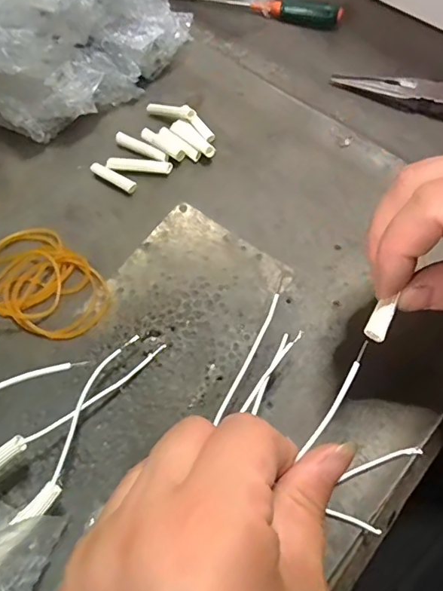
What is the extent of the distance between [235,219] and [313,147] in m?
0.081

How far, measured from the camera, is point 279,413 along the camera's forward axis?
246mm

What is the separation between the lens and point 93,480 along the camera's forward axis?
0.772 feet

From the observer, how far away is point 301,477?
0.569 ft

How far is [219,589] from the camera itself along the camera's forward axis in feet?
0.405

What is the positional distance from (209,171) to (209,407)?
16.1 centimetres

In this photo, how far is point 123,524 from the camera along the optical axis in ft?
0.467

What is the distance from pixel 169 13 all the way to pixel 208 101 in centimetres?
6.9

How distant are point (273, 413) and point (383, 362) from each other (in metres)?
0.066

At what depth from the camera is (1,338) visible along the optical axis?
26.9 centimetres

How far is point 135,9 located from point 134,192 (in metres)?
0.137

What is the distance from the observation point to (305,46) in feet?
1.236

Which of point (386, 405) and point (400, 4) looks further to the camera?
point (400, 4)

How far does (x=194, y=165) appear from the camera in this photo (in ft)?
1.047

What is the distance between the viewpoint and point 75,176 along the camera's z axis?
320mm

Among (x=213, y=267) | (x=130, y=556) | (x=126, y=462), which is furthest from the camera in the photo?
(x=213, y=267)

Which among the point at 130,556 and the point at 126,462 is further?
the point at 126,462

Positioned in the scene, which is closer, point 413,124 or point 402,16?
point 413,124

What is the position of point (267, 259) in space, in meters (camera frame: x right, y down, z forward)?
(0.028, -0.022, 0.284)

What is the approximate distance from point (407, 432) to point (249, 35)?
326mm

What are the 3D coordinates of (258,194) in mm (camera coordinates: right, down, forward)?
(25, -67, 309)

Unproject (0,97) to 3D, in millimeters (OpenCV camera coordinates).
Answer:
(-149, -134, 318)

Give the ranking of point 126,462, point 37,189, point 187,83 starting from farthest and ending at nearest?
point 187,83
point 37,189
point 126,462
